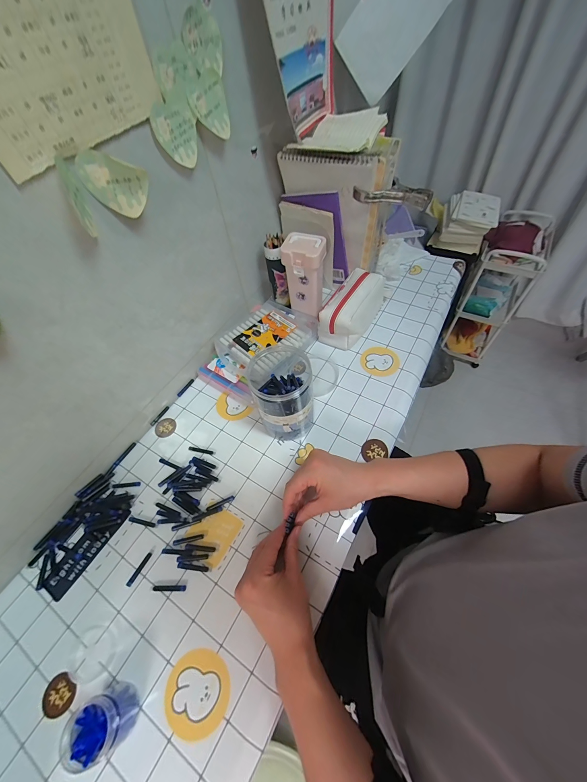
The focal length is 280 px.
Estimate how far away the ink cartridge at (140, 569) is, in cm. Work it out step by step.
Edge pixels: (153, 549), (126, 586)
Actual size ≈ 6.8 cm
Size in the image = √((153 − 126)² + (586 − 549)²) = 46 px
Depth = focal length × actual size ÷ size in the image = 280 × 6.8 ÷ 46 = 41.4 cm
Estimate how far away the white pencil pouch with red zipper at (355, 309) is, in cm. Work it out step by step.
Edge pixels: (379, 274), (325, 344)
Actual size ≈ 19.8 cm
Size in the image = √((379 − 325)² + (344 − 274)²) = 88 px
Depth = focal length × actual size ÷ size in the image = 280 × 19.8 ÷ 88 = 63.0 cm
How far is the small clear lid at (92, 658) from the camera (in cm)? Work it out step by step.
Edge pixels: (108, 624), (78, 685)
Actual size ≈ 8.9 cm
Size in the image = √((108 − 78)² + (685 − 624)²) = 68 px
Depth = focal length × actual size ÷ size in the image = 280 × 8.9 ÷ 68 = 36.6 cm
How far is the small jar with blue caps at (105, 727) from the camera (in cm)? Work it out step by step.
Edge pixels: (60, 762), (137, 690)
Actual size ≈ 11.5 cm
Size in the image = √((137 − 60)² + (762 − 690)²) = 105 px
Depth = focal length × actual size ÷ size in the image = 280 × 11.5 ÷ 105 = 30.7 cm
